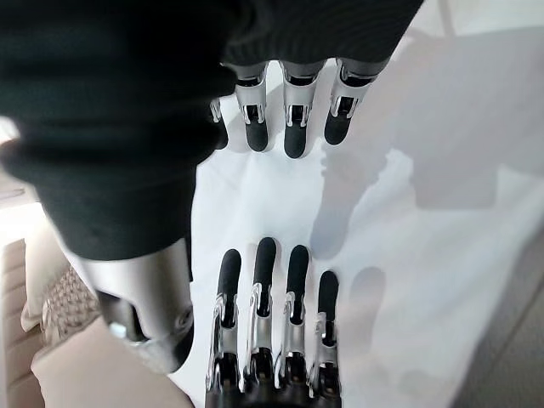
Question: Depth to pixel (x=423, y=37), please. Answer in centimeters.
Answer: Roughly 16.6 cm.

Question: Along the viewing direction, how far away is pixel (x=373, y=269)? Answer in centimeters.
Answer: Roughly 20.7 cm.

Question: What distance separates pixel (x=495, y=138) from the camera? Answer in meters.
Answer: Roughly 0.165 m.

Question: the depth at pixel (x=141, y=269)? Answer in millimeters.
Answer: Roughly 67 mm.

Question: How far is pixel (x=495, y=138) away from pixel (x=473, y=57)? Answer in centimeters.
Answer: Roughly 5.1 cm.

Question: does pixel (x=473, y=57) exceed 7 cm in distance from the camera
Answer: Yes.

